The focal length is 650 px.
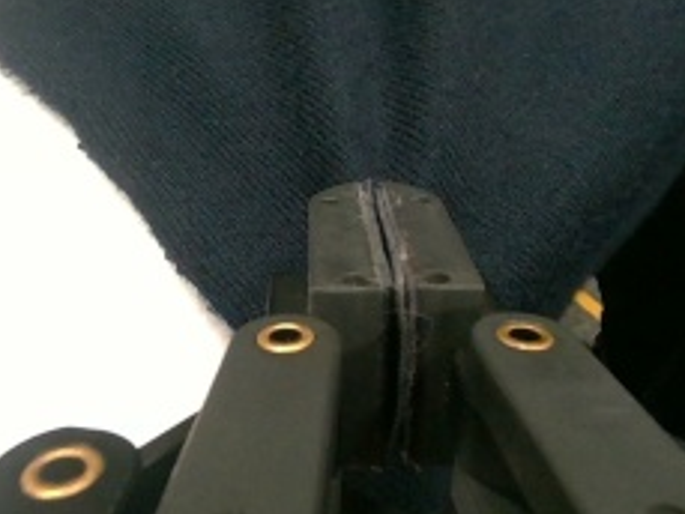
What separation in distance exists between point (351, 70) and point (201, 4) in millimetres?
44

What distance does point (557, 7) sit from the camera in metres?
0.171

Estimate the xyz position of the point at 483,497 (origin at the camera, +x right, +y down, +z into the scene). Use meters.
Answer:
(0.018, 0.030, 0.081)

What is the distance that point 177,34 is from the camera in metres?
0.163

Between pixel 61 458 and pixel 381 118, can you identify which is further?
pixel 381 118

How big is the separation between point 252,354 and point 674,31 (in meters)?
0.155

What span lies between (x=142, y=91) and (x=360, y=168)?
5.8 cm

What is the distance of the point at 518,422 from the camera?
0.219 ft

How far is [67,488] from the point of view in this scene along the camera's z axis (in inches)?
2.36

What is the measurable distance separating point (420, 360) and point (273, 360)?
0.084 ft

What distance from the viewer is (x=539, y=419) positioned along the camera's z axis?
66mm

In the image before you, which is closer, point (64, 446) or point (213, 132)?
point (64, 446)

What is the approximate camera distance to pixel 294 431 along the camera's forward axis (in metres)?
0.064

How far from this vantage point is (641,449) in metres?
0.061

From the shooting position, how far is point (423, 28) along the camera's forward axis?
161 millimetres

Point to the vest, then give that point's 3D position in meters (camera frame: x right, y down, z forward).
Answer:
(375, 40), at (0.008, -0.052, 0.158)

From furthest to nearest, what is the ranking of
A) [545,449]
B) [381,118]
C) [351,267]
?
[381,118] → [351,267] → [545,449]

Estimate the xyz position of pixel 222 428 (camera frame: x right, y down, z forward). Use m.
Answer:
(-0.012, 0.017, 0.064)
